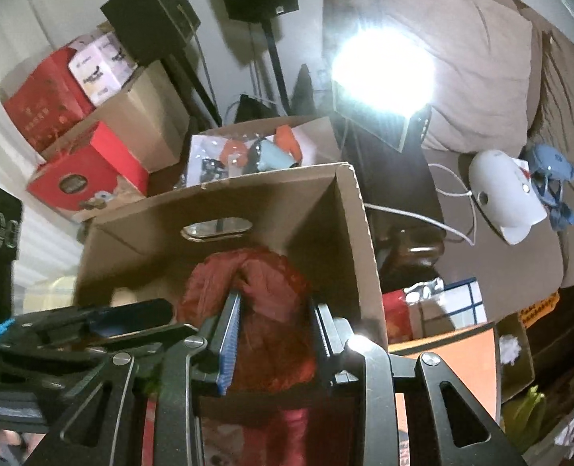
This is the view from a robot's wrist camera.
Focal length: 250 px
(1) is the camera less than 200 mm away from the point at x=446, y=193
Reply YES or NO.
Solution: NO
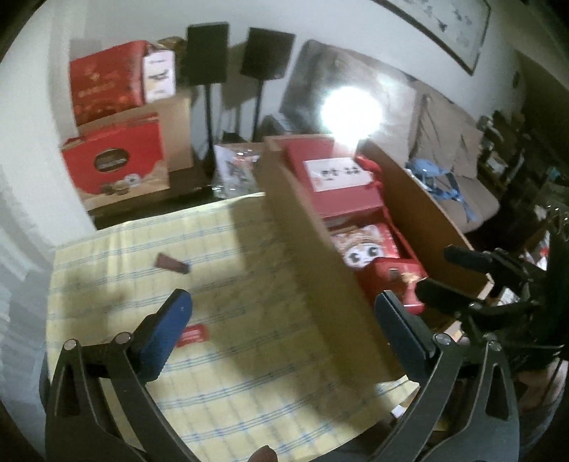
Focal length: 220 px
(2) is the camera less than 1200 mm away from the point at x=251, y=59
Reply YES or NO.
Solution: YES
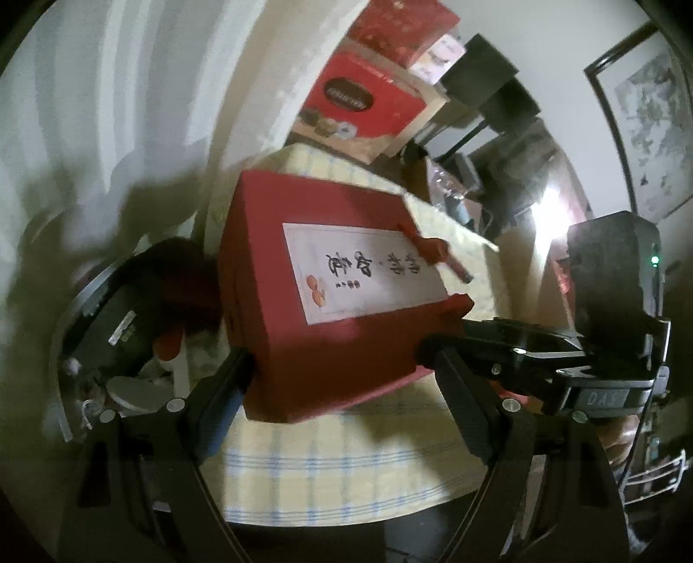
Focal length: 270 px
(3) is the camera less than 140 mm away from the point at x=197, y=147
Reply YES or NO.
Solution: NO
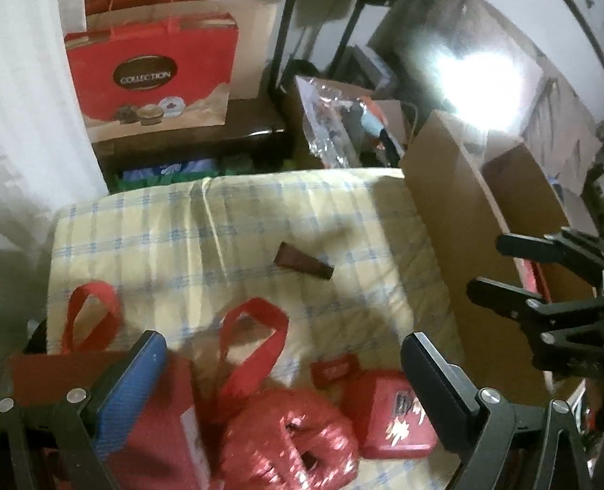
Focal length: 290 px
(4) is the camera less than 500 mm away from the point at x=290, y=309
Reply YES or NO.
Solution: YES
